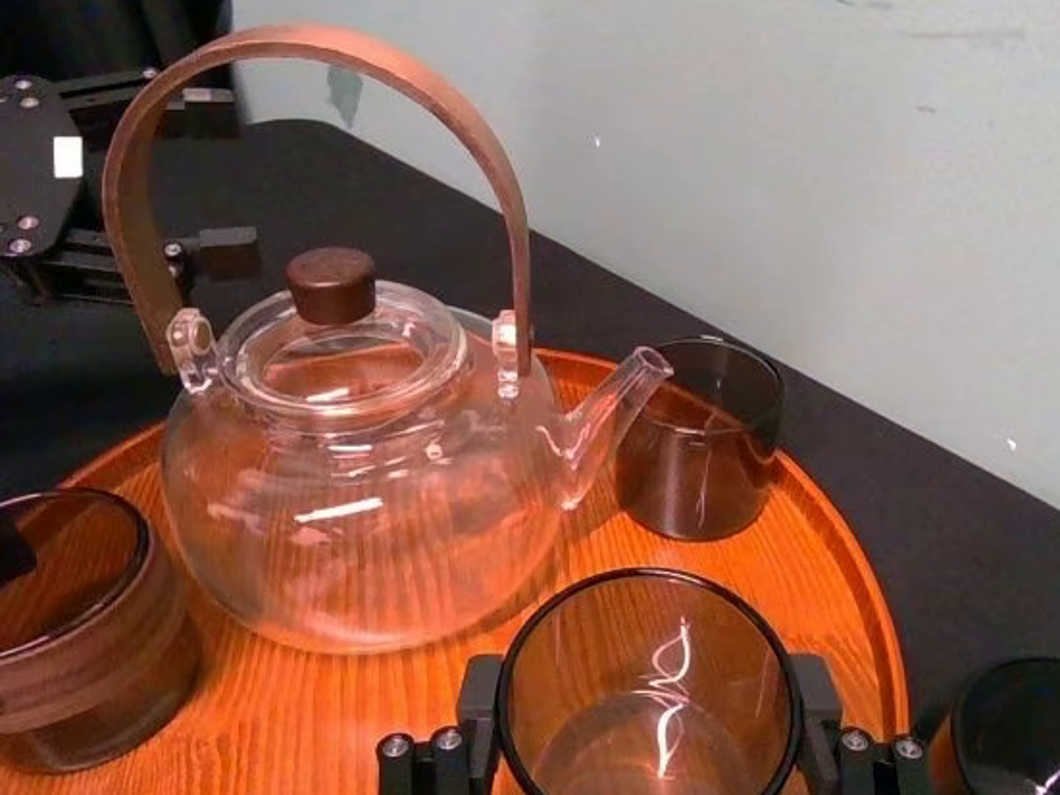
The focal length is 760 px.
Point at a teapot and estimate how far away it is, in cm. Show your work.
Position in the image: (374, 461)
Edges: (143, 88), (518, 587)
Span in the image = √((518 - 143)² + (587 - 88)²) = 624 px
Real span ≈ 18.4 cm
Distance from the camera = focal length · real span / span in the image = 760 · 18.4 / 624 = 22.4 cm
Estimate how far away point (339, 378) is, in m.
0.238
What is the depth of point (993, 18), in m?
0.288
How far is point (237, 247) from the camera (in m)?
0.269
